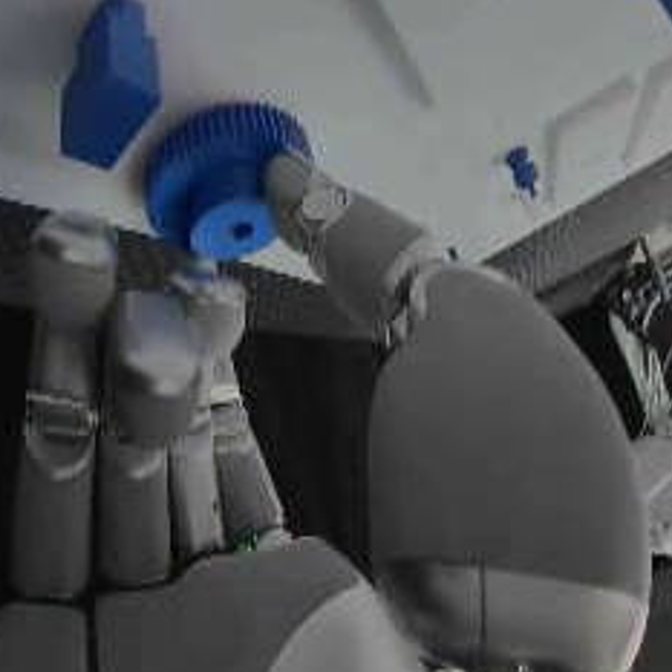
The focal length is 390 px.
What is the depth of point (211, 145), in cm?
10.6
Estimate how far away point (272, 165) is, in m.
0.109
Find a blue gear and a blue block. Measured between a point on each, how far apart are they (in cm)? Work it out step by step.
Blue gear: pixel (203, 188), depth ≈ 11.3 cm
Blue block: pixel (113, 90), depth ≈ 6.1 cm
Offset in the image plane ≈ 0.6 cm
Depth offset = 11.3 - 6.1 = 5.2 cm
Distance = sqrt(offset in the image plane^2 + depth offset^2) = sqrt(0.6^2 + 5.2^2) = 5.2 cm
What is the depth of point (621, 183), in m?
0.266
